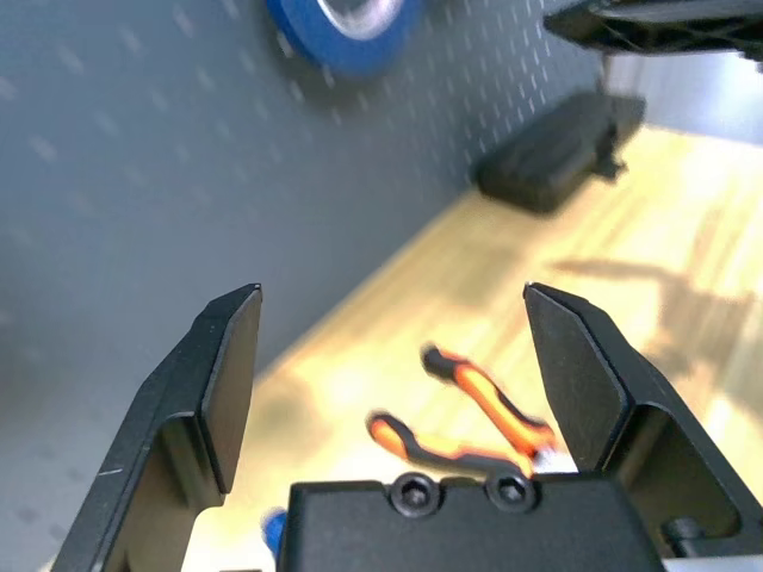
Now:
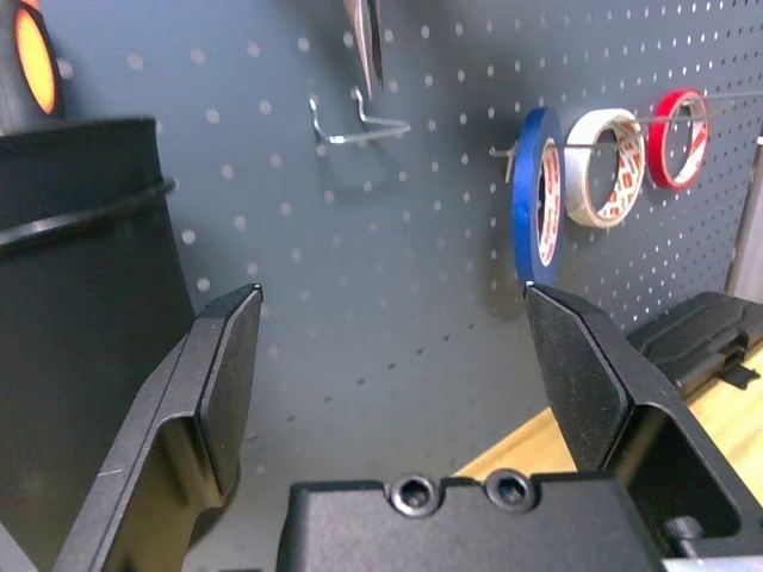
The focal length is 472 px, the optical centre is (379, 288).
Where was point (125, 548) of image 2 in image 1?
on the gripper
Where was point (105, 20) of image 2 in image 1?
out of view
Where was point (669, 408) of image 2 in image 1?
on the gripper
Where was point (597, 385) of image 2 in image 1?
on the gripper
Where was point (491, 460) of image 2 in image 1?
[373, 298]
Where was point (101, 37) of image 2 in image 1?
out of view
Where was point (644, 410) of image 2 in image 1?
on the gripper
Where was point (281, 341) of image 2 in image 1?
out of view
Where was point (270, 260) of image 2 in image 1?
out of view
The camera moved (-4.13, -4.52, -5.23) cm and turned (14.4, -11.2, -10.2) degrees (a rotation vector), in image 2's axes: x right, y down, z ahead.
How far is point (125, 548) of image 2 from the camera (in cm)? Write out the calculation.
Same point in image 1: it moves with the camera, so can't triangulate
Depth ≈ 6.2 cm
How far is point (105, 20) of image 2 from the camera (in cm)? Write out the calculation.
Same point in image 1: out of view, so can't triangulate
Depth ≈ 17.1 cm
